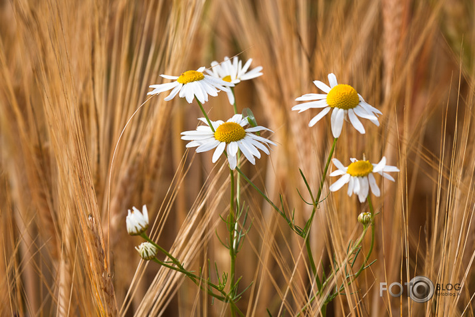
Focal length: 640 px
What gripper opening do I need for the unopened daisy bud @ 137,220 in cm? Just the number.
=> 0.8
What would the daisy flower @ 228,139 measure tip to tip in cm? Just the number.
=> 3.7
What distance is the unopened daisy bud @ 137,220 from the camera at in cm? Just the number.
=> 23.6
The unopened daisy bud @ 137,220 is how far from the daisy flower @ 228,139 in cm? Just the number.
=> 4.7
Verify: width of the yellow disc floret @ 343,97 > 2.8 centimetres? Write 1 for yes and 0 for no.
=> 0
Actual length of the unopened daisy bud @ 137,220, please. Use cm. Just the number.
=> 1.2
